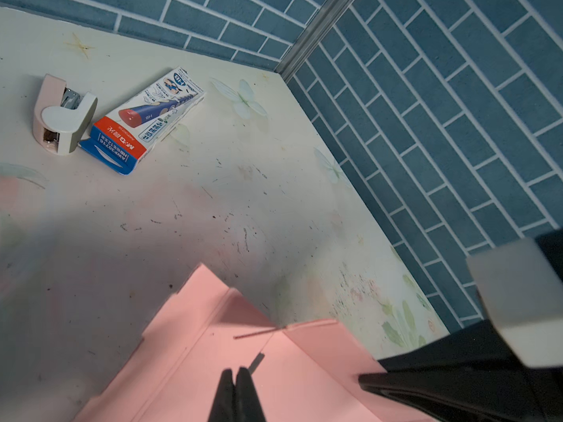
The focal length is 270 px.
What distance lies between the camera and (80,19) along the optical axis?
12.43 inches

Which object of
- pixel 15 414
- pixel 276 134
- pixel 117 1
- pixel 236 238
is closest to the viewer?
pixel 15 414

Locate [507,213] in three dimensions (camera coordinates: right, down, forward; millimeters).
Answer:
(402, 6, 572)

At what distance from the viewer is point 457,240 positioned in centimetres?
61.9

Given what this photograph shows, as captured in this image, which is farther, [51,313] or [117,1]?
[117,1]

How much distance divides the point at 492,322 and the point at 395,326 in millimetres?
395

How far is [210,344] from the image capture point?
0.137 m

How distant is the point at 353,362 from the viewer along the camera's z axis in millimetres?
173

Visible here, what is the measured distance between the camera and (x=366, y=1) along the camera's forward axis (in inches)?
24.26

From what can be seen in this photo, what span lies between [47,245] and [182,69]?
0.287m

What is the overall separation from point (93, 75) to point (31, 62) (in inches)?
2.16

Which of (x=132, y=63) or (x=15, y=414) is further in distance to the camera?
(x=132, y=63)

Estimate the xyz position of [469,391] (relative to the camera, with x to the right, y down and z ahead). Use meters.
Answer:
(0.094, 0.086, 0.151)

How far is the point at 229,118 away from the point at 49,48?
23.1cm

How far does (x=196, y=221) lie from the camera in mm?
272

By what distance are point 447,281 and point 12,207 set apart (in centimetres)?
74.0

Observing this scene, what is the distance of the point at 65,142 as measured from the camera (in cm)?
19.4

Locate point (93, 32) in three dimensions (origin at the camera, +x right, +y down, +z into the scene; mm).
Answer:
(-228, -201, 296)

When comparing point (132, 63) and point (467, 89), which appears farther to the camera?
point (467, 89)

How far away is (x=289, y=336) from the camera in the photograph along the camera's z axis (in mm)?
167

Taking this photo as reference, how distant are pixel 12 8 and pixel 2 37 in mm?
79

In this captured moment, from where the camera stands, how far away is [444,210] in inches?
24.37

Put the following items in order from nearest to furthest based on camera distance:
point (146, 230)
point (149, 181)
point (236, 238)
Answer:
point (146, 230) → point (149, 181) → point (236, 238)
